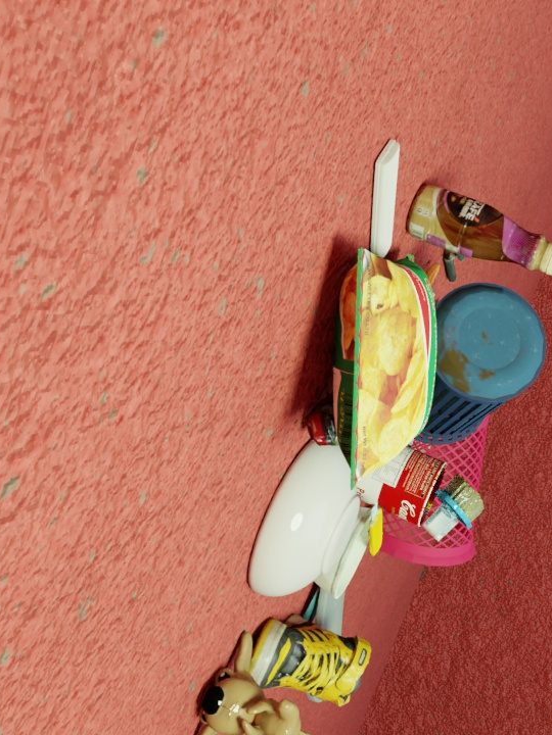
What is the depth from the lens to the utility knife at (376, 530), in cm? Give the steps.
Opposite edges: (376, 504), (375, 555)
True size across the view ≈ 6.1 cm
Size in the image = sqrt((376 - 375)^2 + (555 - 504)^2) = 51 px
Focal length ≈ 940 px
Depth = focal length * true size / size in the image = 940 * 6.1 / 51 = 112.4 cm
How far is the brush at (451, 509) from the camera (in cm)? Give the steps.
Opposite edges: (429, 533), (474, 488)
True size across the view ≈ 7.9 cm
Size in the image = sqrt((474 - 429)^2 + (533 - 488)^2) = 64 px
Depth = focal length * true size / size in the image = 940 * 7.9 / 64 = 116.0 cm
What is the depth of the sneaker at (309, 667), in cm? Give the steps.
Opposite edges: (253, 639), (366, 668)
True size across the view ≈ 14.1 cm
Size in the image = sqrt((366 - 253)^2 + (668 - 639)^2) = 117 px
Depth = focal length * true size / size in the image = 940 * 14.1 / 117 = 113.3 cm
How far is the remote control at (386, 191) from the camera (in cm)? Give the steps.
Opposite edges: (388, 140), (379, 256)
True size across the view ≈ 10.5 cm
Size in the image = sqrt((388 - 379)^2 + (256 - 140)^2) = 116 px
Depth = focal length * true size / size in the image = 940 * 10.5 / 116 = 85.1 cm
